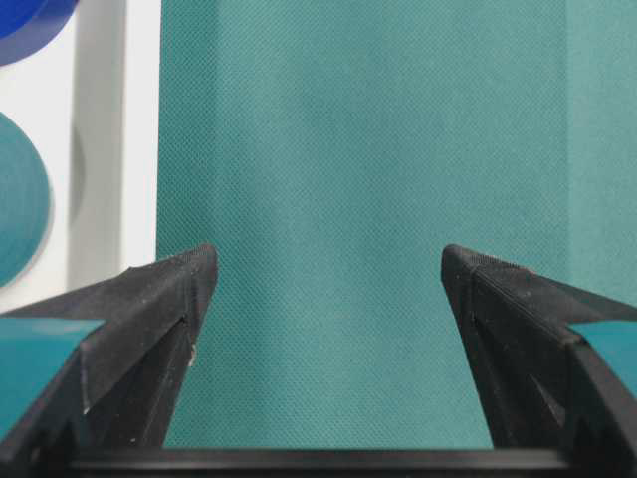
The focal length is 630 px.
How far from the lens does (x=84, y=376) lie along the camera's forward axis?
9.5 centimetres

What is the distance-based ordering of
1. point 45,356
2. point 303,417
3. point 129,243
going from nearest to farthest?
point 45,356 → point 129,243 → point 303,417

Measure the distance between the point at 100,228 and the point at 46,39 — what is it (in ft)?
0.235

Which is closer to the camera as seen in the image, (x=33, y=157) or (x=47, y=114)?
(x=33, y=157)

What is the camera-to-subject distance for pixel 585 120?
9.16 inches

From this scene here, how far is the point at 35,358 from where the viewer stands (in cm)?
9.1

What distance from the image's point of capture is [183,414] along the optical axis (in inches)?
8.71

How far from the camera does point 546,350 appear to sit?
102 millimetres

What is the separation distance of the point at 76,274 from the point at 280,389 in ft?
0.273

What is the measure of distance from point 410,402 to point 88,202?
0.135 metres

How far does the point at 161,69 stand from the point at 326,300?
10.4cm

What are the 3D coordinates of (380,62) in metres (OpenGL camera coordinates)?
(0.027, 0.064, -0.234)

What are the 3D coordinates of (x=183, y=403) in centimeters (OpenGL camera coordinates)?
(-4.4, -5.9, -22.2)

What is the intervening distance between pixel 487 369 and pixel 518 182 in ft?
0.375

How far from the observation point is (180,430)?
0.221 m

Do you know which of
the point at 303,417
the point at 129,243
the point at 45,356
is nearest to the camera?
the point at 45,356

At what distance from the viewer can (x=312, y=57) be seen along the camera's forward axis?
0.234m

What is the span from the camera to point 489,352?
5.36 inches

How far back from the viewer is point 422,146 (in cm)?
23.2

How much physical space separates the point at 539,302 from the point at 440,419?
12.1cm

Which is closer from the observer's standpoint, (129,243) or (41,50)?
(129,243)

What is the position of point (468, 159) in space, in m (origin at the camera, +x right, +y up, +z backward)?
(0.058, 0.027, -0.231)
